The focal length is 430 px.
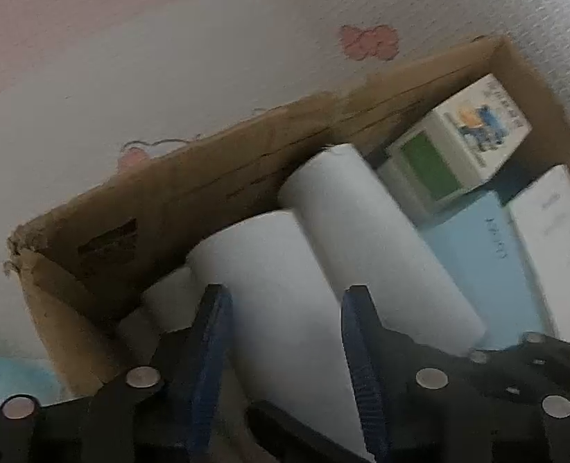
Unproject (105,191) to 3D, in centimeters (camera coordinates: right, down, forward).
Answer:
(-5.0, -1.0, 11.2)

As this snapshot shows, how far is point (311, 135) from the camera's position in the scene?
164mm

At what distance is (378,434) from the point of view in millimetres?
77

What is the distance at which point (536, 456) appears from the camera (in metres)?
0.06

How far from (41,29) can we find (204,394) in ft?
1.14

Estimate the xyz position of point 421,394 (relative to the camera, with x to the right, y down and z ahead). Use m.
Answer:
(0.026, 0.032, 0.076)

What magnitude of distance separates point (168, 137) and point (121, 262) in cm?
20.2

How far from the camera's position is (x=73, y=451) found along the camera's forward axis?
0.222 feet

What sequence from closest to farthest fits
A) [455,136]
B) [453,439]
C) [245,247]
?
1. [453,439]
2. [245,247]
3. [455,136]

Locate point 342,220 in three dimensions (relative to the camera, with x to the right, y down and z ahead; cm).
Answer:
(2.3, -0.4, 16.7)

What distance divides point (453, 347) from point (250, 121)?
118 mm

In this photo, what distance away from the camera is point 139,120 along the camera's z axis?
0.32m

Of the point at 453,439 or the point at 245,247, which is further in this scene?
the point at 245,247

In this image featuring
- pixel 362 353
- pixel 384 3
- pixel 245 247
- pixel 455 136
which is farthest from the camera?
pixel 384 3

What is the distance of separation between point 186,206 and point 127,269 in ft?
0.12

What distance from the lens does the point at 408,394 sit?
7.8 centimetres

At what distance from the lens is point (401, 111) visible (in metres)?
0.21

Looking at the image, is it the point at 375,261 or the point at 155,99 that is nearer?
the point at 375,261

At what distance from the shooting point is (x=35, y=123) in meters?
0.29

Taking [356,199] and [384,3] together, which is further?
[384,3]

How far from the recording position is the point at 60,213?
0.350 ft

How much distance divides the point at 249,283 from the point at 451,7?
0.25m
